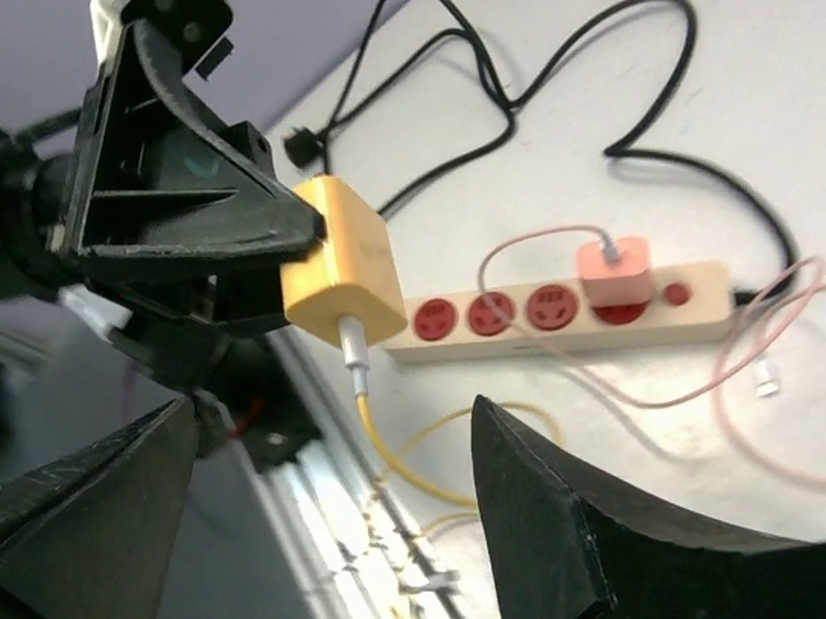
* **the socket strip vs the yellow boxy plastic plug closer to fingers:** The yellow boxy plastic plug
